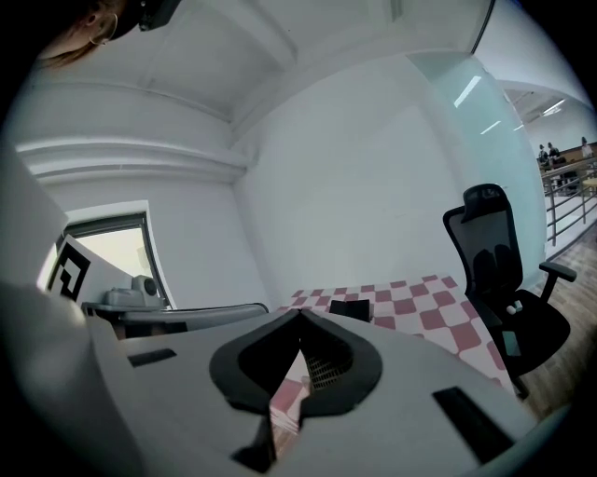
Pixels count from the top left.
what is distance of the spot at pixel (222, 211) to the camera
It's 59.9 in away.
Tell me the distance from the viewpoint to the spot at pixel (398, 155).
Estimated at 34.2 in.
What distance separates the spot at pixel (409, 272) from the camera?
Close to 38.3 in.
I'd like the distance from the camera to the spot at pixel (305, 148).
Close to 47.0 in.
